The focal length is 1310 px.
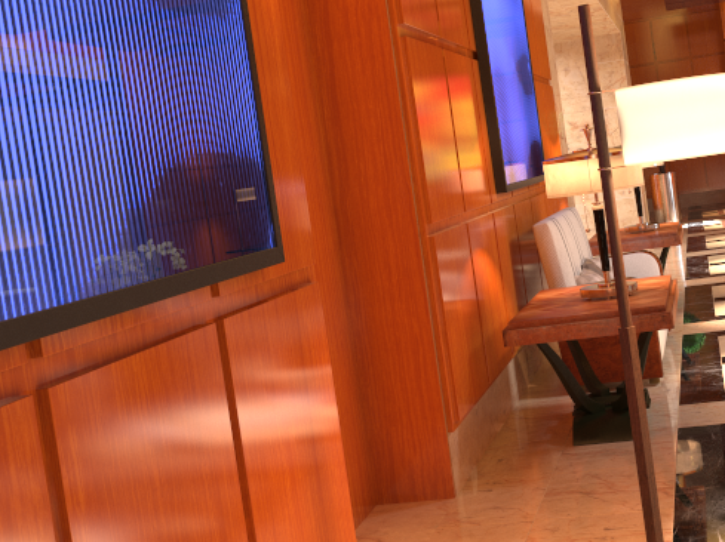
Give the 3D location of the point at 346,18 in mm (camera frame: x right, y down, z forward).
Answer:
(-63, -991, 5135)

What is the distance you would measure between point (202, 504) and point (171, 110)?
790mm

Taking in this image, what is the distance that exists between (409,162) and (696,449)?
1691 mm

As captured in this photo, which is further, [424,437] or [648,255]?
[648,255]

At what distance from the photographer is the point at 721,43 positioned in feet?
75.8

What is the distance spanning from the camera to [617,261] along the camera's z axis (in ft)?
10.8

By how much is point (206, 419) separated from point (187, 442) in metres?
0.12

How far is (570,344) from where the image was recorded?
652cm

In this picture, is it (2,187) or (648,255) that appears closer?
(2,187)

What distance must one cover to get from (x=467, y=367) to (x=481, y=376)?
297mm

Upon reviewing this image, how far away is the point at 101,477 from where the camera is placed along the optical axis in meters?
2.27

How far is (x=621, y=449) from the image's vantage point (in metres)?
5.61

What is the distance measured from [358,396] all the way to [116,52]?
300cm

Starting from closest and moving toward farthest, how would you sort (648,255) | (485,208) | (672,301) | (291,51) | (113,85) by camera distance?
(113,85) → (291,51) → (672,301) → (485,208) → (648,255)

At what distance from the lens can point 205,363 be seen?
2773 mm

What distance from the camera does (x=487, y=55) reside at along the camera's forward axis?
22.5 feet

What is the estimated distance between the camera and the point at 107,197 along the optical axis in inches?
90.5

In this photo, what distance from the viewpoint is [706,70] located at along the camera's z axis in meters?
23.2

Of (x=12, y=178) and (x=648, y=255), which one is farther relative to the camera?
(x=648, y=255)

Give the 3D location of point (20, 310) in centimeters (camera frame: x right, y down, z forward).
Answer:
(-50, 6, 197)

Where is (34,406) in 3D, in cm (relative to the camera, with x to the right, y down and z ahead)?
(-52, 21, 213)

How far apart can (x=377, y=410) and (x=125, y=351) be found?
2875 mm

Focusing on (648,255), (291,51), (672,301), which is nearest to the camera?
(291,51)
